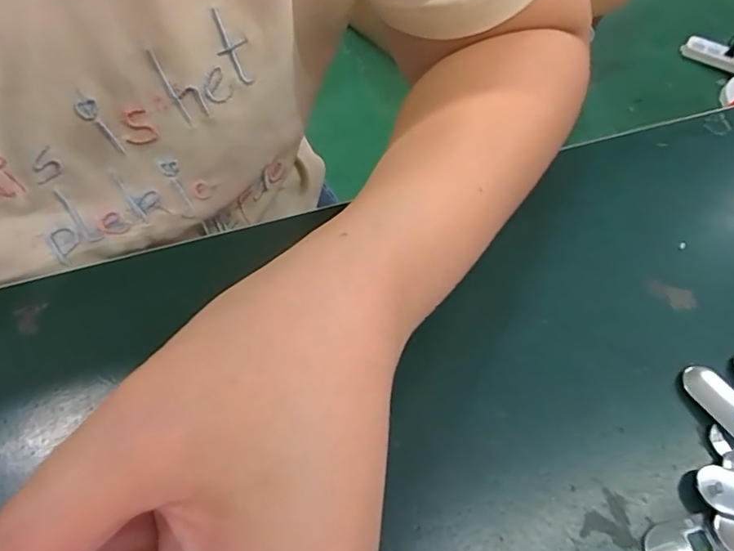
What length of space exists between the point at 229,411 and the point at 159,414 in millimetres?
13

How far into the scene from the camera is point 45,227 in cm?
22.8

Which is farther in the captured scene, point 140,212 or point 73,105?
point 140,212

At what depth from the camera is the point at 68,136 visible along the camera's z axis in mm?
203

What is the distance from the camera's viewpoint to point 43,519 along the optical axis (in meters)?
0.10

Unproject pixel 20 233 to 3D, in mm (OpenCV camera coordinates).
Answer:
(-151, -18, 223)

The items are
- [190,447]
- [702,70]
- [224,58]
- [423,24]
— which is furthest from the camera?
[702,70]

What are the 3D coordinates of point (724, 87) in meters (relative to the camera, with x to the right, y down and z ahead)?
(0.935, -0.492, 1.368)

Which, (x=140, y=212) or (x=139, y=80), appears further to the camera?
(x=140, y=212)

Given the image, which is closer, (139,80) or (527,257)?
(139,80)

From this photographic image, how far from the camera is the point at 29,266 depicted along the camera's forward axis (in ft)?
0.77

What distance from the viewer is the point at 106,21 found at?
0.590 feet

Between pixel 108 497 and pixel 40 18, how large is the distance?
160mm

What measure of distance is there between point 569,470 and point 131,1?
9.34 inches

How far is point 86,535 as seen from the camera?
3.73 inches

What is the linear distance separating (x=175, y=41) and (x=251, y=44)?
0.099ft

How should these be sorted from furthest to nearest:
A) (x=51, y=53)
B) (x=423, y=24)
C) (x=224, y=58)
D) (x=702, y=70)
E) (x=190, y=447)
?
1. (x=702, y=70)
2. (x=423, y=24)
3. (x=224, y=58)
4. (x=51, y=53)
5. (x=190, y=447)

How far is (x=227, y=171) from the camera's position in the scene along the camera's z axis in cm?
24.2

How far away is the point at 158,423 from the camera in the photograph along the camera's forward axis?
0.10 meters

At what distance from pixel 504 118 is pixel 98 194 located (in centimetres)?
17.7

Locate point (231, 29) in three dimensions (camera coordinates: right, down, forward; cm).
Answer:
(-5.2, -9.4, 19.9)

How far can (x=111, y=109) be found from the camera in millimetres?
201

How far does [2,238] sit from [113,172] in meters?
0.06
